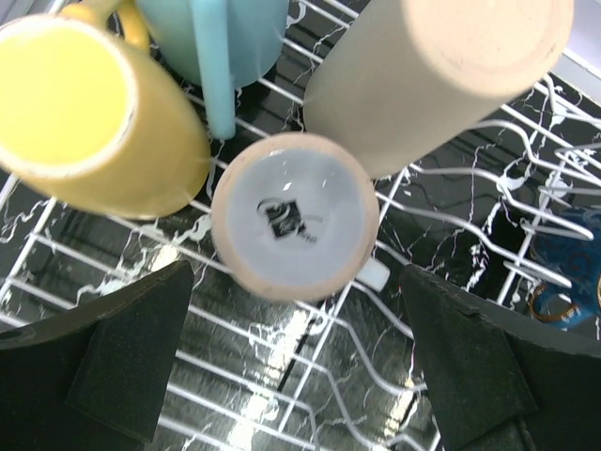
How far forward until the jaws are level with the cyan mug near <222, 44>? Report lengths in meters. Approx. 0.076 meters.
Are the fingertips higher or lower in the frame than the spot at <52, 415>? Higher.
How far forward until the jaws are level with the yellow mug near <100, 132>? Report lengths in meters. Approx. 0.023 meters.
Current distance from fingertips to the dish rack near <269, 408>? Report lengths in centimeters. Approx. 15.6 centimeters.
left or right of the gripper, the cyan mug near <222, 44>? Left.
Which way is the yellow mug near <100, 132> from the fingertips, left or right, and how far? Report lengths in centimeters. Left by 6.7 centimeters.
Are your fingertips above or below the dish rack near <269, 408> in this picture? Above.
